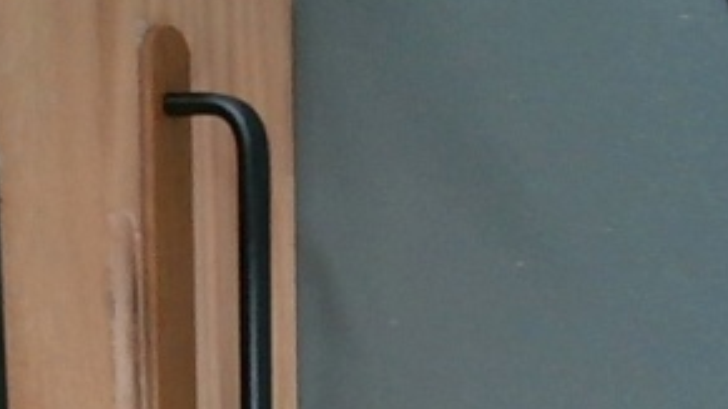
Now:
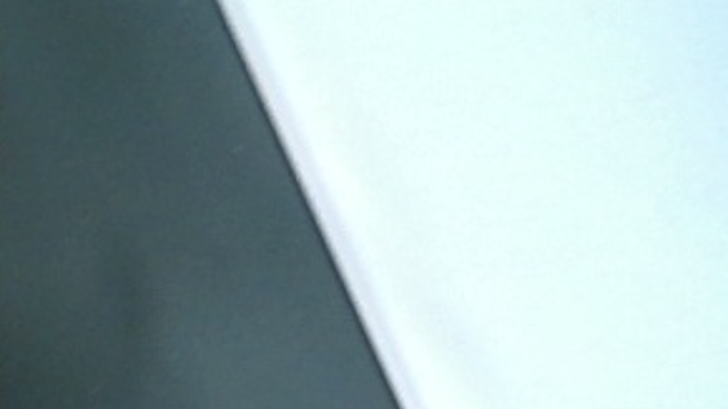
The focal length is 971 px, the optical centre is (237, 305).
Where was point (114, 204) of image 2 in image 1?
[553, 73]
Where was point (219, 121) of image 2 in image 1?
out of view
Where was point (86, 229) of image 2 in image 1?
[522, 99]
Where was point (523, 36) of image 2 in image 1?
out of view
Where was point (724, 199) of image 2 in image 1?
out of view
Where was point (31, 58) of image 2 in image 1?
out of view
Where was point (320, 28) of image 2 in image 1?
out of view
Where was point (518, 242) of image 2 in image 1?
out of view
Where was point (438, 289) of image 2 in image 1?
out of view
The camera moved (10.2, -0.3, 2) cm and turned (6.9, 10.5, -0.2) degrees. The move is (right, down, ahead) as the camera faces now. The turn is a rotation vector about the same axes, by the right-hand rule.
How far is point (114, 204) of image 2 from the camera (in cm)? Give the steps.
Match in image 1: (553, 73)
Lens distortion: small
Without the rotation = (553, 73) rotated by (-6.9, -10.5, 0.2) degrees = (361, 202)
Shift in x = 361 - 114 = 247 px
Pixels from centre = 361 - 237 = 124 px
Depth = (focal length × move right - pixels from centre × move ahead) / shift = (971 × 10.2 - 124 × 2) / 247 = (9904.2 - 248) / 247 = 9656.2 / 247 = 39.1 cm
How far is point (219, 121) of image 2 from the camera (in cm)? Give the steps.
Match in image 1: out of view, so can't triangulate
Depth ≈ 37.7 cm
